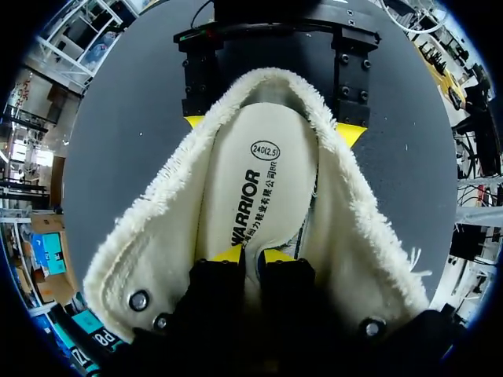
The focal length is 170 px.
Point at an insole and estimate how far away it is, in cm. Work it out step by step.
Position in the image: (261, 178)
Edge pixels: (206, 179), (310, 201)
Size in the image = sqrt((310 - 206)**2 + (201 - 179)**2) = 106 px
True size ~ 6.4 cm
Distance from the camera = focal length * true size / size in the image = 170 * 6.4 / 106 = 10.3 cm
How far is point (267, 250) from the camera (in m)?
0.094
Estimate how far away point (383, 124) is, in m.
0.111
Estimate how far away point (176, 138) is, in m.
0.131
